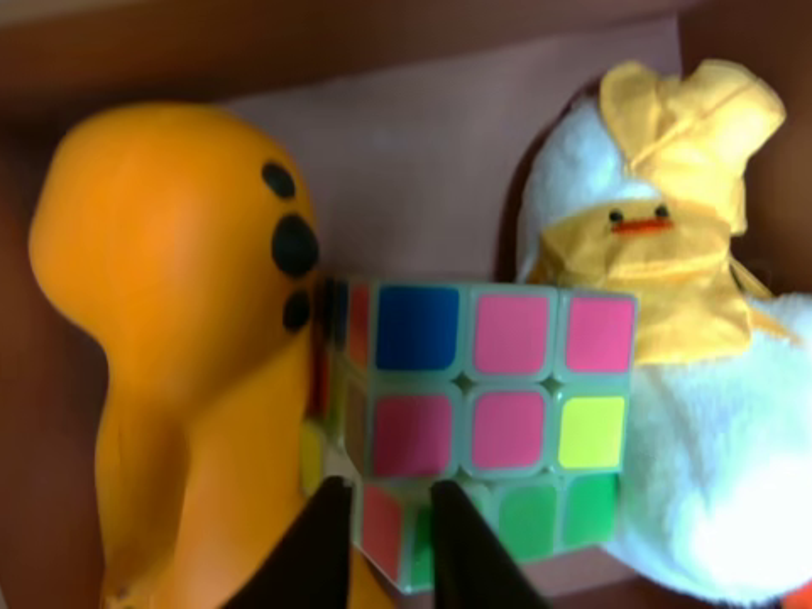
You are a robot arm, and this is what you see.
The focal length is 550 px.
Question: Placing cropped thumbnails of the cube near (510, 425) and the white plush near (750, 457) side by side in their original left-to-right order, which would be at the right end, the cube near (510, 425) or the white plush?
Answer: the white plush

Question: Between the orange toy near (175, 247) and the cube near (510, 425), which has the larger pixel column number, counting from the image's left edge: the cube near (510, 425) or the orange toy?
Answer: the cube

Question: Would telling the robot to swing its gripper rightward in the camera frame send it toward it or away from it, with respect to the orange toy?
Answer: away from it

Question: Reading the image from its top edge downward, does the orange toy come before the white plush?
Answer: yes

Question: If the gripper closed right now aiming at the white plush, on which side of the white plush, from the camera's view, would the gripper close, left or right?
Answer: left

